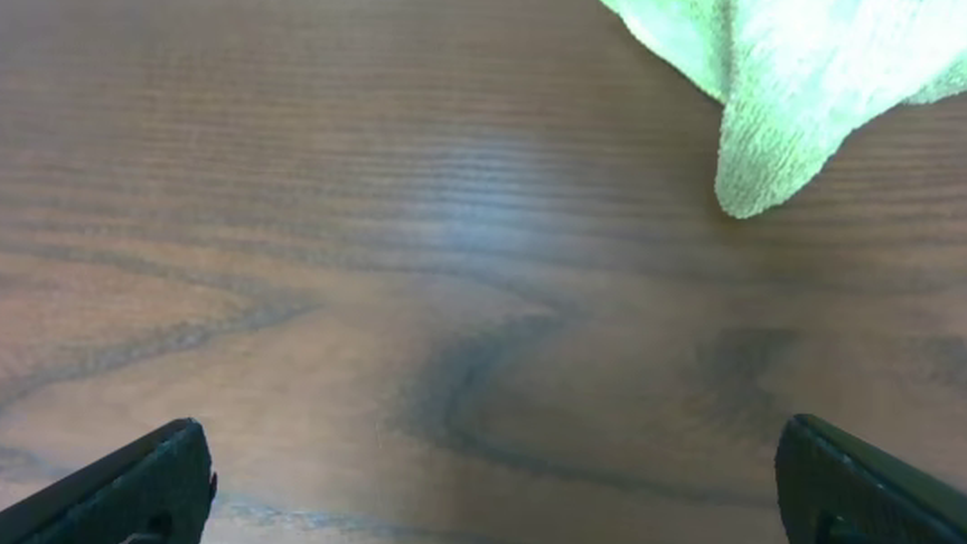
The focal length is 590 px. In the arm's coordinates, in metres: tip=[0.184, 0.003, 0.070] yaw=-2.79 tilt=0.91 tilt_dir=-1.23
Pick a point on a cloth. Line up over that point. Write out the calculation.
Cloth: at (825, 24)
Spot straight below the gripper: (478, 503)
Error right in the image ≈ 0.108 m
Error up in the image ≈ 0.136 m
Image right, in the arm's axes = (cos(yaw), sin(yaw)) = (cos(-2.79), sin(-2.79)) = (-0.939, -0.344)
Image up, in the arm's axes = (-sin(yaw), cos(yaw)) = (0.344, -0.939)
Move = error right · image right + error up · image up = 0.108 · (-0.939, -0.344) + 0.136 · (0.344, -0.939) = (-0.055, -0.165) m
Target = tip + move = (0.184, 0.003) + (-0.055, -0.165) = (0.129, -0.162) m
Distance to move = √((-0.055)² + (-0.165)²) = 0.174 m
Lined up already (within 0.02 m)? 0.174 ≥ 0.02, so no
